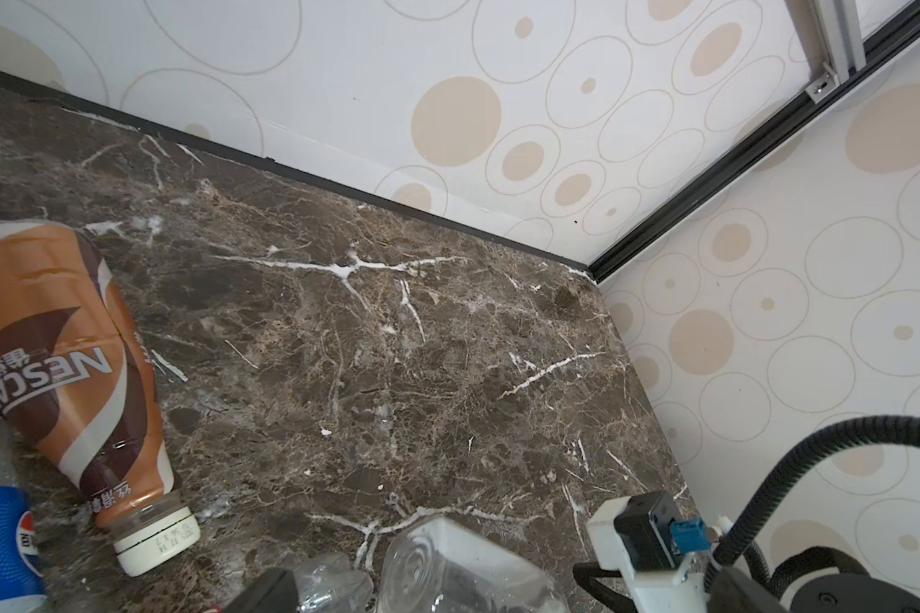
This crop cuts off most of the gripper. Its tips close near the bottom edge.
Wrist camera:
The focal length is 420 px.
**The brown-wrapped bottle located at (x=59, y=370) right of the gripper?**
No.

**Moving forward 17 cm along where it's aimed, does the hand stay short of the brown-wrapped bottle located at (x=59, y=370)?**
No.

